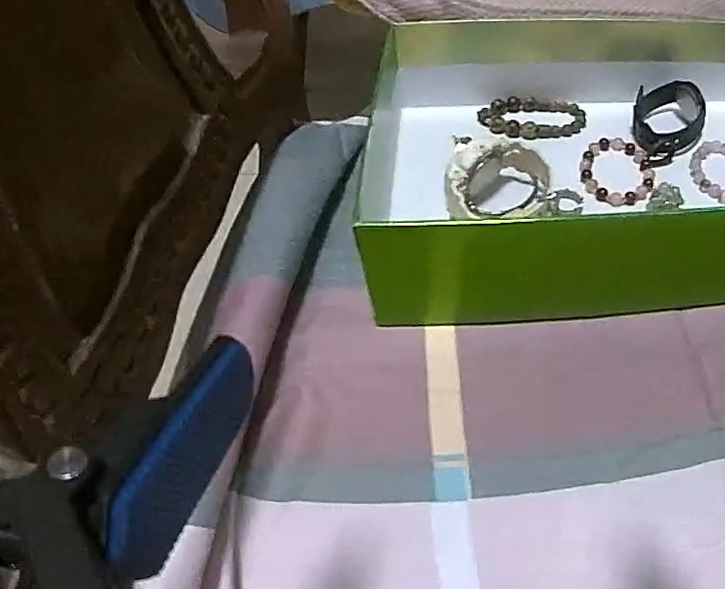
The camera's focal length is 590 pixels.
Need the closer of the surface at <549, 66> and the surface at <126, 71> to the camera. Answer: The surface at <126, 71>
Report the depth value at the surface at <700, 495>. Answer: 219 mm
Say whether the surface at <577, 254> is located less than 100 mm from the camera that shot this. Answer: Nope
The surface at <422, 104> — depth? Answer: 422 mm
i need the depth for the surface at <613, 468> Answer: 237 mm
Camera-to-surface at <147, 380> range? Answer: 222 mm
